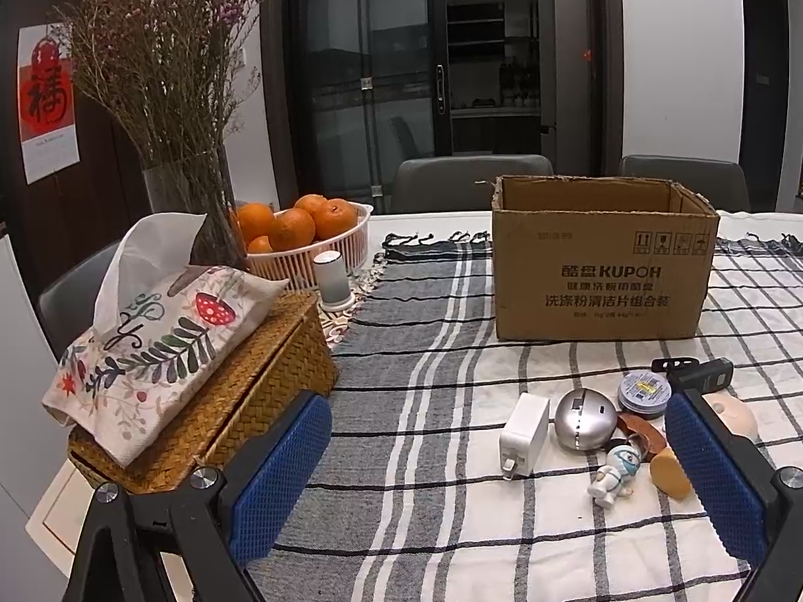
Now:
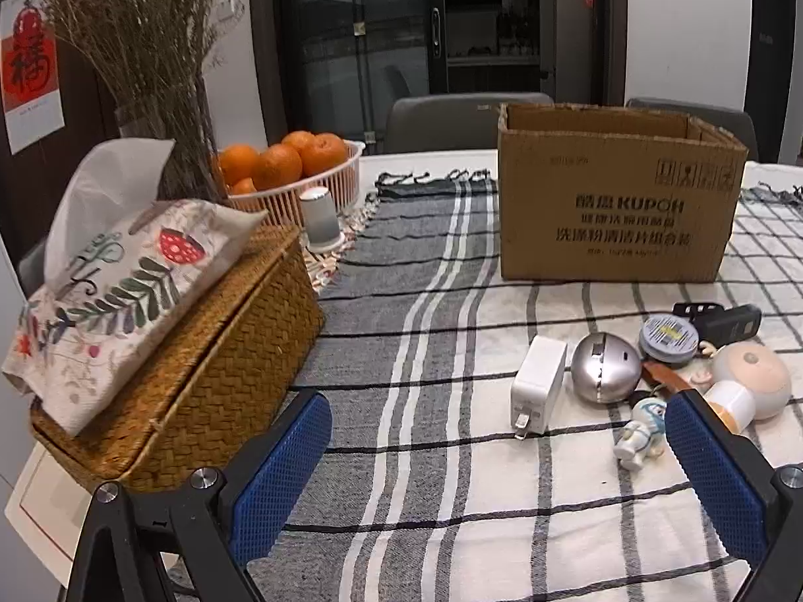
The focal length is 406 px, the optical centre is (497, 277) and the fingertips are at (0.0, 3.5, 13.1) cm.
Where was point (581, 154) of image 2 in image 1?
[565, 230]
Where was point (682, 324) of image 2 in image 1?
[657, 379]
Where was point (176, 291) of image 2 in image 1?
[212, 349]
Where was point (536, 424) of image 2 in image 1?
[522, 468]
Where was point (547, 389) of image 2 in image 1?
[530, 438]
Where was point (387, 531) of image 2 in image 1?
[392, 555]
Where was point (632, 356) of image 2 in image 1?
[608, 409]
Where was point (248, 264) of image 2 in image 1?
[272, 325]
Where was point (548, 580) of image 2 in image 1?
[529, 597]
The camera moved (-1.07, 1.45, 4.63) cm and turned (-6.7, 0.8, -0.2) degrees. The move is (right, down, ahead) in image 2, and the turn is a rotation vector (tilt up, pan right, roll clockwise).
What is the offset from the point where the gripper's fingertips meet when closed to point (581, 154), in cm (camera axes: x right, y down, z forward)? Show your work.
In image 1: (565, 230)
Lens distortion: too large to triangulate
Depth by eye ≈ 32.2 cm
Right of the camera ≈ 6.9 cm
Down from the camera ≈ -10.2 cm
Offset = (right, down, depth) - fingertips = (6.9, -10.2, 32.2) - (0.0, 3.5, 13.1) = (6.9, -13.7, 19.1) cm
If I closed now, would that point be between the fingertips? no
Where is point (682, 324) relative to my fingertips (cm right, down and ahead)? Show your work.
In image 1: (657, 379)
Lens distortion: small
With the camera's turn undone = (657, 379) rotated by (6.7, -0.8, 0.2) degrees = (647, 330)
Parallax in x = 647 - 682 = -35 px
Pixels from centre = 647 - 497 = 150 px
Depth = (focal length * move right - pixels from centre * move ahead) / parallax = (406 * (-1.07) - 150 * 4.63) / (-35) = (-434.42 - 694.5) / (-35) = -1128.92 / (-35) = 32.3 cm
Right of the camera ≈ 15.9 cm
Down from the camera ≈ 4.1 cm
Offset = (right, down, depth) - fingertips = (15.9, 4.1, 32.3) - (0.0, 3.5, 13.1) = (15.9, 0.6, 19.2) cm
If I closed now, would that point be between the fingertips? no
